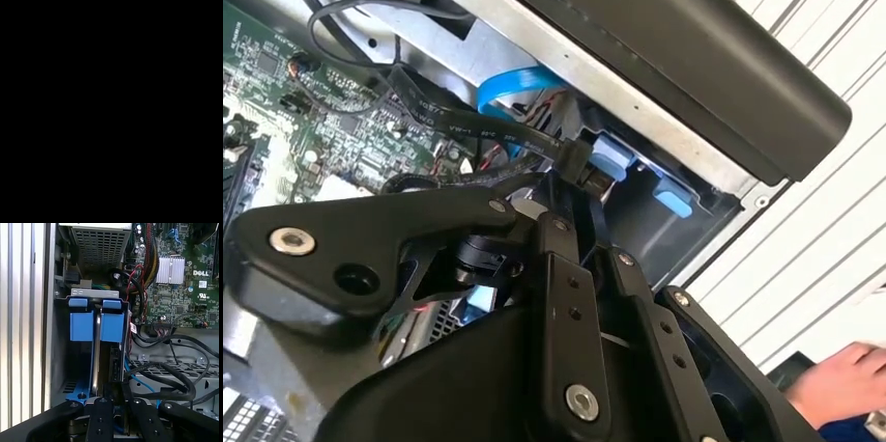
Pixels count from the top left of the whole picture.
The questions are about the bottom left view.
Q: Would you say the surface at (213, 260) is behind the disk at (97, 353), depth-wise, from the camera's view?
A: Yep
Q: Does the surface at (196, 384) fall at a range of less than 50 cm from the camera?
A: Yep
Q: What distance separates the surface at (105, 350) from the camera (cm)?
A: 17.9 cm
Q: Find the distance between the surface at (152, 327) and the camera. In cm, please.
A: 30.9 cm
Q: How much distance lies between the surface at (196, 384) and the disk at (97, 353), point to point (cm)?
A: 14.8 cm
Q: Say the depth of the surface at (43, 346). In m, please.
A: 0.160 m
